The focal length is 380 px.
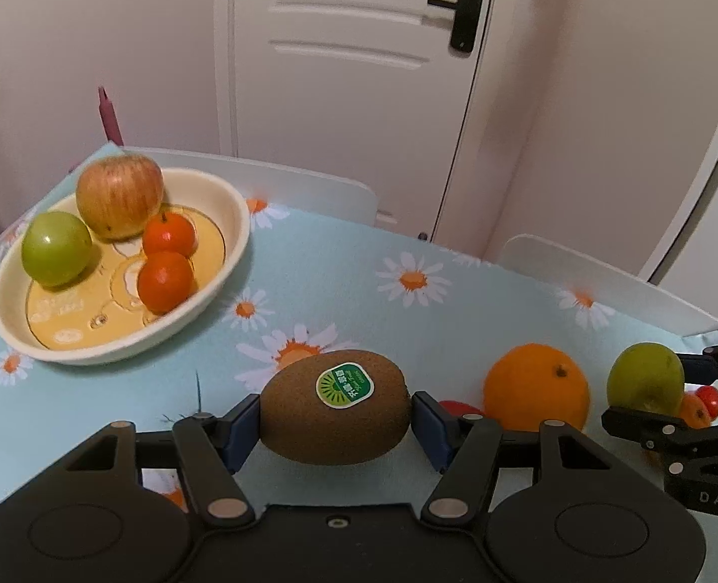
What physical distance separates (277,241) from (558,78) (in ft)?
2.801

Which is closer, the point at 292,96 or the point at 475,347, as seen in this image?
the point at 475,347

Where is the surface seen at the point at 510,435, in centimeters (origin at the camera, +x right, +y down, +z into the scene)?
(4.3, 4.0, 9.4)

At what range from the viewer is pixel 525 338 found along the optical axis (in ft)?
0.795

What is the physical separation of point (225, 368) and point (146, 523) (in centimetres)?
15.4

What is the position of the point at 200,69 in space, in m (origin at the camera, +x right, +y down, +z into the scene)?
(-0.495, -0.731, 0.979)

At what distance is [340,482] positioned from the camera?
161 mm

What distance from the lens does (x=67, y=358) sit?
146 millimetres

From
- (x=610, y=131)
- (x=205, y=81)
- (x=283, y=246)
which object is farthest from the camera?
(x=205, y=81)

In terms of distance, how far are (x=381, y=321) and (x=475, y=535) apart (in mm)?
186

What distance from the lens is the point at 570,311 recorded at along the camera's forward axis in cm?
26.6

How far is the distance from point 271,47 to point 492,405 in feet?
3.953

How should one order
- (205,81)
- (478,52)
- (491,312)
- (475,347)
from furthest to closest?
(205,81)
(478,52)
(491,312)
(475,347)

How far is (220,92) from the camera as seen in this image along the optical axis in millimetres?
1105

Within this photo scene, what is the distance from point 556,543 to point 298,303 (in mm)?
210

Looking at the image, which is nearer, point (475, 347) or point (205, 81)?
point (475, 347)

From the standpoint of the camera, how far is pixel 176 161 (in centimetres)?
30.0

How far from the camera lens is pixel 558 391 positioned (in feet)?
0.518

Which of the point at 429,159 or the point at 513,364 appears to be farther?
the point at 429,159

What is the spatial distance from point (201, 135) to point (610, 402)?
1.322 meters

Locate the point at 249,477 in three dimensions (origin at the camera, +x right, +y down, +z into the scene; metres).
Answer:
(-0.051, 0.088, 0.156)

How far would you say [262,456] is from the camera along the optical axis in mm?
165

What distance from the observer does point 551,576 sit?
0.038 metres
